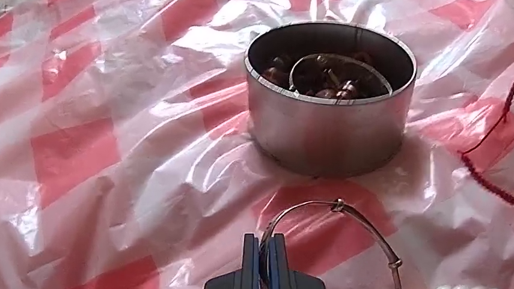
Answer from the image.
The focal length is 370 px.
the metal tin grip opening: 86 millimetres
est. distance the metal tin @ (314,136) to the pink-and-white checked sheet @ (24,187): 170 millimetres
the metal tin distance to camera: 184 millimetres
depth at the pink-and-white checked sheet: 189 millimetres
